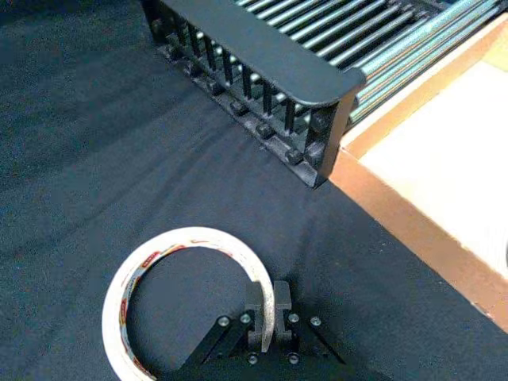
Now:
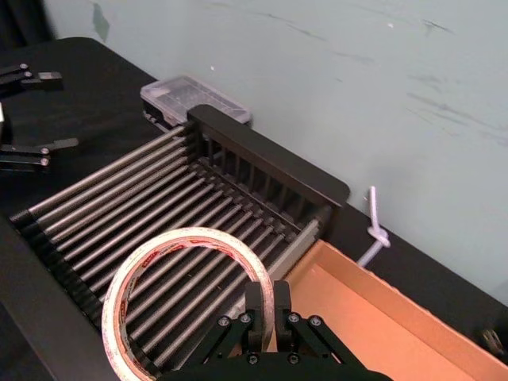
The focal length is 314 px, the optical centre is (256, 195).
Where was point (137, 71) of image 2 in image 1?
out of view
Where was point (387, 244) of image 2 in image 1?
out of view
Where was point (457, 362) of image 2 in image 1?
out of view
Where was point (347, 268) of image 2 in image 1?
out of view
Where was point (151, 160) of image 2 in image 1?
out of view
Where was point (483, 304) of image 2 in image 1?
out of view
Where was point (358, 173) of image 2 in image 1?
out of view
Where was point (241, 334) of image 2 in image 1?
on the gripper
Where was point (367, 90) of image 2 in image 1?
out of view
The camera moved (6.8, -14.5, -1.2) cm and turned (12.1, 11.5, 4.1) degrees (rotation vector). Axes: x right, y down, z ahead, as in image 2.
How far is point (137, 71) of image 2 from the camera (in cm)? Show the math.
Same point in image 1: out of view, so can't triangulate
Estimated depth ≈ 61.4 cm
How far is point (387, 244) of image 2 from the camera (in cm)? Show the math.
Same point in image 1: out of view, so can't triangulate
Estimated depth ≈ 36.0 cm
